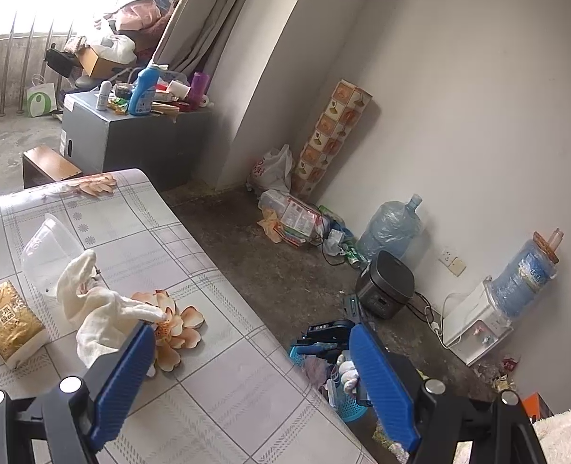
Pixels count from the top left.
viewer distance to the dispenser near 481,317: 48.7 inches
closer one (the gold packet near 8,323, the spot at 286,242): The gold packet near 8,323
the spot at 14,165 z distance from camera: 35.7 inches
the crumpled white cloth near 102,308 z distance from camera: 8.1 inches
